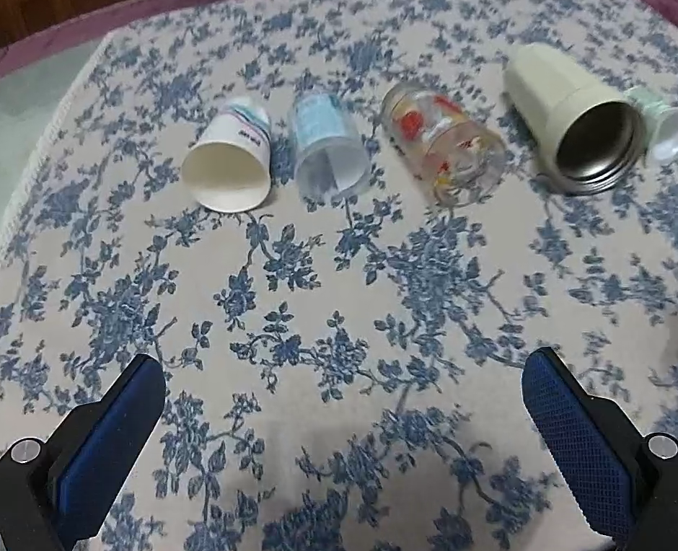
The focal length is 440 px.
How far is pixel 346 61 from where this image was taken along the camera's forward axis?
1.529 feet

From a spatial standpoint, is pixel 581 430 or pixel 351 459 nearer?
pixel 581 430

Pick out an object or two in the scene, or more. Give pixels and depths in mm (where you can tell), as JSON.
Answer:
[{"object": "blue label", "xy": [321, 117], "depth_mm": 322}, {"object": "floral tablecloth", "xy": [347, 317], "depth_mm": 290}, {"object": "cream steel-lined tumbler", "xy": [570, 126]}, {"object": "white paper cup", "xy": [228, 166], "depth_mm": 320}, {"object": "small white-green yogurt cup", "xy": [664, 122], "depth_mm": 302}]

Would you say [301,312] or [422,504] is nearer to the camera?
[422,504]

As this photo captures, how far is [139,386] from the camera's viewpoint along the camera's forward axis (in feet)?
0.33

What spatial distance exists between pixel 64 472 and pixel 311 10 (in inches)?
25.72

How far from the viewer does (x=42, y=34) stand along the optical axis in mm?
1062

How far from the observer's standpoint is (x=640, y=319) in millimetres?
259

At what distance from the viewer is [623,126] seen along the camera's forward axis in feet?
0.97

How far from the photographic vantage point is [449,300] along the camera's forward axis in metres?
0.29

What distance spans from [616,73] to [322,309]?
0.45 meters

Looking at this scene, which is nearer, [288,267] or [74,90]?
[288,267]

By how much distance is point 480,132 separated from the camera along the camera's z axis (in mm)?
288

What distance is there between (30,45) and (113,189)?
1192mm

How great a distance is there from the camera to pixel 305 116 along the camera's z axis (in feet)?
1.08

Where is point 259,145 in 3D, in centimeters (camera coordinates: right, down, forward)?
(-6.2, -9.9, 32.6)

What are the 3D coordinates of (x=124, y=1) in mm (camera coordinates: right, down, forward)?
(-682, -834, 1072)

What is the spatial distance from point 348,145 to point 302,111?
56 mm
